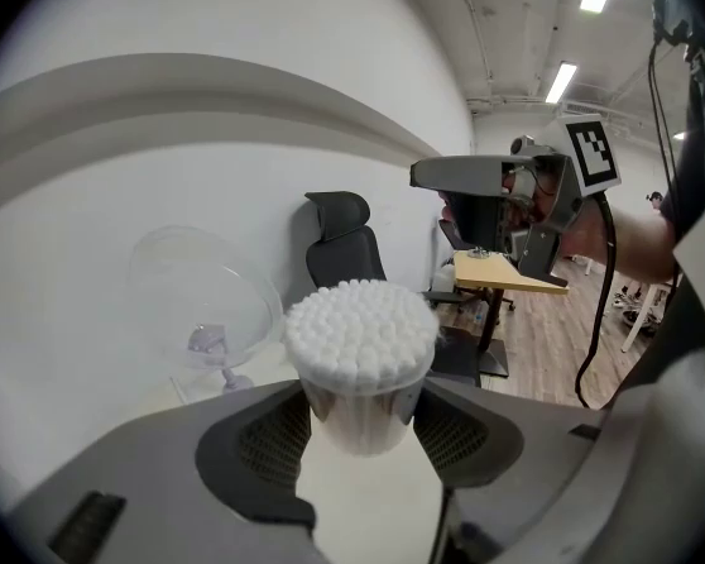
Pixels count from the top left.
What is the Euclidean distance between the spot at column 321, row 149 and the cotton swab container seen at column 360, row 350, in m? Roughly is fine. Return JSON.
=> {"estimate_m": 0.81}
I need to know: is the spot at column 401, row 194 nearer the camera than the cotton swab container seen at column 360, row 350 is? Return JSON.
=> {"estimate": false}
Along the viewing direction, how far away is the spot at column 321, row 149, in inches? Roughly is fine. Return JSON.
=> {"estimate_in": 26}
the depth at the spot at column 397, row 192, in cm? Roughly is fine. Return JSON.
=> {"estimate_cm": 116}
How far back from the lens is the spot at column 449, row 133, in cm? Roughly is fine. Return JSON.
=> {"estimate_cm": 147}
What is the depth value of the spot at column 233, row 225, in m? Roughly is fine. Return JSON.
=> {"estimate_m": 0.48}
